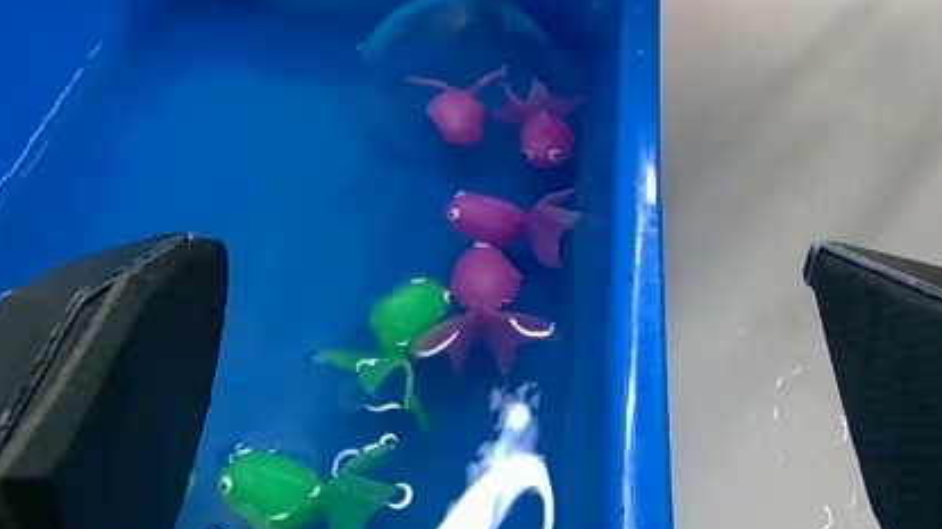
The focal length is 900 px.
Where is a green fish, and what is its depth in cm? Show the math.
Location: (418, 305)
Endpoints: (368, 393), (441, 283)
Span in pixels = sqrt((441 - 368)^2 + (393 - 283)^2) = 132 px
Physical span ≈ 3.3 cm
Distance from the camera = focal length * physical span / span in pixels = 900 * 3.3 / 132 = 22.5 cm
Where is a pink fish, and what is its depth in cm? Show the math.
Location: (493, 223)
Endpoints: (459, 230), (571, 227)
Span in pixels = sqrt((571 - 459)^2 + (230 - 227)^2) = 112 px
Physical span ≈ 3.1 cm
Distance from the camera = focal length * physical span / span in pixels = 900 * 3.1 / 112 = 24.9 cm
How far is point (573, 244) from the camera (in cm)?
25.0
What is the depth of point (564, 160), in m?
0.27
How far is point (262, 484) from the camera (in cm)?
18.9
